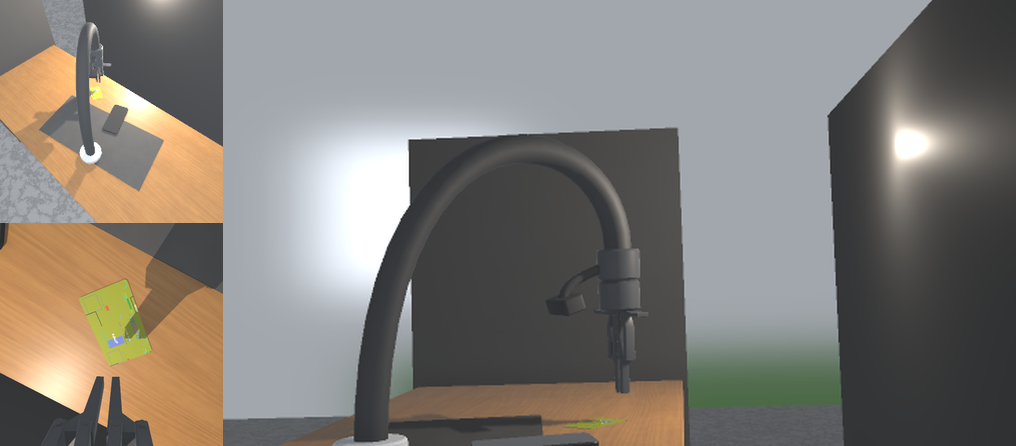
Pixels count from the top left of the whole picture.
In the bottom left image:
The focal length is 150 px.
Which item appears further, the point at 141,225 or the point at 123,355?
the point at 123,355

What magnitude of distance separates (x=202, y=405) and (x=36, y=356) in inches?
8.65

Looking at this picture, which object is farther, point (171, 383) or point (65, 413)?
point (65, 413)

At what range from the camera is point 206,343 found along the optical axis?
168 mm

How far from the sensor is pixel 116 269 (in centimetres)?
15.0

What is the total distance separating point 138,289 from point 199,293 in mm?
64

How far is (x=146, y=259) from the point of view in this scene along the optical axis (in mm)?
146

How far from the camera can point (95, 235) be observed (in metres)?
0.14

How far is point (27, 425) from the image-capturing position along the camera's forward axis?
47.2 centimetres

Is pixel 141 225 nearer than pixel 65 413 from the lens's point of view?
Yes

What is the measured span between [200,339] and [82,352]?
0.449 ft

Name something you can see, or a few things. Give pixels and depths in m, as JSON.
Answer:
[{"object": "card", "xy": [116, 322], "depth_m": 0.164}]

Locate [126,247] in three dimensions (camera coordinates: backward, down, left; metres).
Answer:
(-0.144, -0.083, -0.014)

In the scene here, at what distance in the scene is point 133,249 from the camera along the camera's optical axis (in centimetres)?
14.4

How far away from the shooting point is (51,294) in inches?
6.27

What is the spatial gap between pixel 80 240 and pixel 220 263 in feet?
0.45

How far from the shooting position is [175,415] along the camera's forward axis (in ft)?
0.65

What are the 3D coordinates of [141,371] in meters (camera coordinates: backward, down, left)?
(-0.181, 0.045, -0.037)
